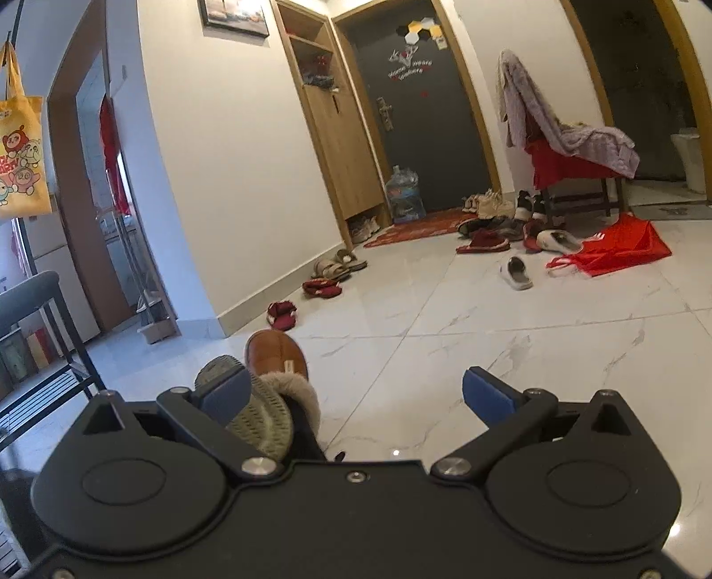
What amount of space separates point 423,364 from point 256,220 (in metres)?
1.11

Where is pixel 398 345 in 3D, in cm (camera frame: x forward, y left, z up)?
(85.3, -11.1, -14.0)

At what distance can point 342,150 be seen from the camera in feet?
7.21

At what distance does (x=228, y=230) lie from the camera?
4.480ft

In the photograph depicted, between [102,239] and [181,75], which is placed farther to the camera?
[102,239]

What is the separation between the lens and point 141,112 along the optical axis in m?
1.05

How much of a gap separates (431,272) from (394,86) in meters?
2.03

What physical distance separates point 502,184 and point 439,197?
0.54 m

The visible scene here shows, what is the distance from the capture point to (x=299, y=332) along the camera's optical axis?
1.13m

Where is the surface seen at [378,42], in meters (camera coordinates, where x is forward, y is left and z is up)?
(2.357, -0.198, 2.204)

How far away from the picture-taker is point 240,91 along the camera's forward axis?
1.42m

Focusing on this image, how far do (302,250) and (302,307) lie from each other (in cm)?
49.0

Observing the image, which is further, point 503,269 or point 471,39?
point 471,39

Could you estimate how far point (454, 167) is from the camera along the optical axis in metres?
2.46

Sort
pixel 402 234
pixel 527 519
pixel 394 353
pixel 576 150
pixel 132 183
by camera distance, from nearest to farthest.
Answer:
pixel 527 519 → pixel 394 353 → pixel 576 150 → pixel 132 183 → pixel 402 234

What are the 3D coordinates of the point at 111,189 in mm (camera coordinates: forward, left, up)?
(1305, 1235, 512)

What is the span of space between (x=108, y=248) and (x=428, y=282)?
265.2 cm

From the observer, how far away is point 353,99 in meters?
2.37

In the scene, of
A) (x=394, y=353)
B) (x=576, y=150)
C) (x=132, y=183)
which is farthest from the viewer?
(x=132, y=183)

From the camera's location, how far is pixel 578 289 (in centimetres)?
79.9

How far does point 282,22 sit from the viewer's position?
5.935 feet

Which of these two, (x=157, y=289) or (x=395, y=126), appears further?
(x=395, y=126)

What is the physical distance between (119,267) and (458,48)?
3.33 m
